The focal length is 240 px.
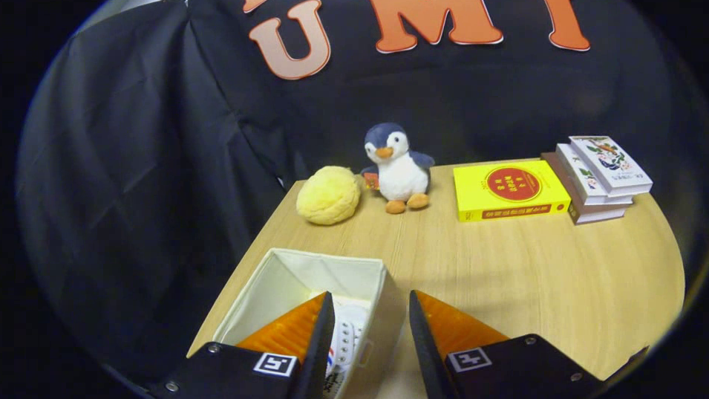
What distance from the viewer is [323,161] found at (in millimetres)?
1085

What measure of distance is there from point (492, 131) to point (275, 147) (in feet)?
3.057

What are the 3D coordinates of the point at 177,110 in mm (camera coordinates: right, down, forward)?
(-800, -448, 805)

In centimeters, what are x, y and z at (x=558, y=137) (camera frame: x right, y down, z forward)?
(67.9, -23.6, 57.7)

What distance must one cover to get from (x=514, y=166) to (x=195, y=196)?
1.201 meters

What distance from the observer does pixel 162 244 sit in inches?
29.29

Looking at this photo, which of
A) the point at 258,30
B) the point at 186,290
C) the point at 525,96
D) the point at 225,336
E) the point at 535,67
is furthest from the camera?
the point at 186,290

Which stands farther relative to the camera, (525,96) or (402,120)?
(402,120)

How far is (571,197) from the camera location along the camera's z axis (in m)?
0.377

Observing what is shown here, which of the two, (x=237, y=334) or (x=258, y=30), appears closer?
(x=237, y=334)

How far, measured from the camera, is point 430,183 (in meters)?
0.632

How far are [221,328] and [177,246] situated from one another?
2.611ft

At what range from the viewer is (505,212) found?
1.458 feet

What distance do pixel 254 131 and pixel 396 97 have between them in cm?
69.5

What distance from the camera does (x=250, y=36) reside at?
684mm

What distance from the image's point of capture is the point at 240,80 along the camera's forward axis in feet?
2.877

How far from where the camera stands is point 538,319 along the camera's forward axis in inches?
10.04

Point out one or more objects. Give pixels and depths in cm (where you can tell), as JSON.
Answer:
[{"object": "counter", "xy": [537, 276], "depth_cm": 32.1}, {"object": "yellow book", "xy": [511, 190], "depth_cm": 46.5}, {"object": "round yellow plush", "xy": [329, 195], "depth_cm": 58.8}, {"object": "white shoe", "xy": [345, 342]}, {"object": "penguin toy", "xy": [397, 168], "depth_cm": 56.4}, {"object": "storage box", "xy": [299, 283], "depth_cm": 41.0}]
